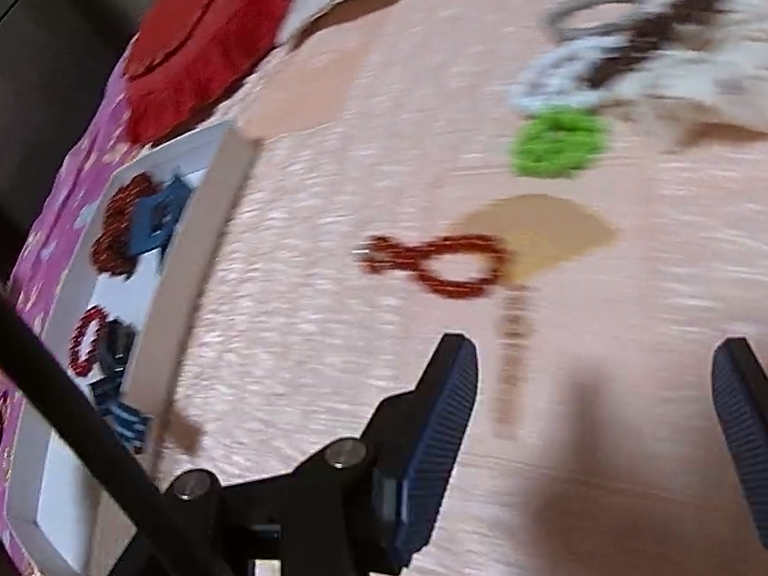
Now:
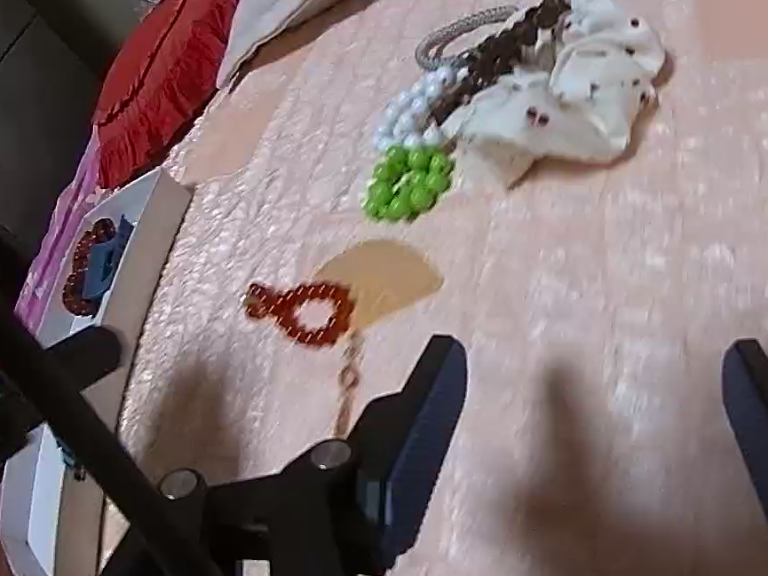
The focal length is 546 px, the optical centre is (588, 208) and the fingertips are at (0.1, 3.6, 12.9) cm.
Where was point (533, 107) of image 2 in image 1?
[725, 78]
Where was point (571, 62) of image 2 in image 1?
[731, 44]
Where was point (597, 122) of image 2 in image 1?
[767, 97]
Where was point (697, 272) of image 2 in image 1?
out of view
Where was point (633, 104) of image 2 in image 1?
out of view
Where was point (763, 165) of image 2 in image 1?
out of view
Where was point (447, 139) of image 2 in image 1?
[615, 101]
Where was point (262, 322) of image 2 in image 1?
[384, 276]
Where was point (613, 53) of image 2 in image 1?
out of view
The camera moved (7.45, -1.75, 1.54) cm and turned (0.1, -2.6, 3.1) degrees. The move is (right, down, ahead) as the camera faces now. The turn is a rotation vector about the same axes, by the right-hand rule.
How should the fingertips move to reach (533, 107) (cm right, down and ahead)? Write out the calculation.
In image 1: (725, 78)
Lens distortion: small
Without the rotation = (725, 78) rotated by (-0.1, 2.6, -3.1) degrees = (744, 69)
Shift in x = 744 - 533 = 211 px
Pixels from centre = 744 - 588 = 156 px
Depth = (focal length × move right - pixels from centre × move ahead) / shift = (546 × 7.45 - 156 × 1.54) / 211 = (4067.7 - 240.24) / 211 = 3827.46 / 211 = 18.1 cm
Right of the camera = (x - centre x) × depth / focal length = (533 - 588) × 18.1 / 546 = -1.8 cm
Down from the camera = (y - centre y) × depth / focal length = (107 - 208) × 18.1 / 546 = -3.3 cm
Offset = (right, down, depth) - fingertips = (-1.8, -3.3, 18.1) - (0.1, 3.6, 12.9) = (-1.9, -6.9, 5.2) cm
Between the fingers? no
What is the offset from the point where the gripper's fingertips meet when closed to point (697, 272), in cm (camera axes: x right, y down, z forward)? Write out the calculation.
In image 1: out of view, so can't triangulate
Depth by eye ≈ 16.0 cm
Right of the camera = (x - centre x) × depth / focal length = (697 - 588) × 16.0 / 546 = 3.2 cm
Down from the camera = (y - centre y) × depth / focal length = (272 - 208) × 16.0 / 546 = 1.9 cm
Offset = (right, down, depth) - fingertips = (3.2, 1.9, 16.0) - (0.1, 3.6, 12.9) = (3.1, -1.7, 3.1) cm
Between the fingers? no
